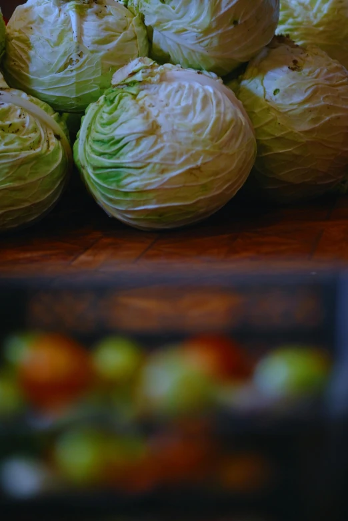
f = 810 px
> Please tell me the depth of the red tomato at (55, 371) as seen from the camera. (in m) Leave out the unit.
0.751
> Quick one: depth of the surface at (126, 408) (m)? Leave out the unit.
0.746
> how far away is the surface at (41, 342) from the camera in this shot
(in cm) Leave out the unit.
74.7
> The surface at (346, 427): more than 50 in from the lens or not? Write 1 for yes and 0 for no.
0
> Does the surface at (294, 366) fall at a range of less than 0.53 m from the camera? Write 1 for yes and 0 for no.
0
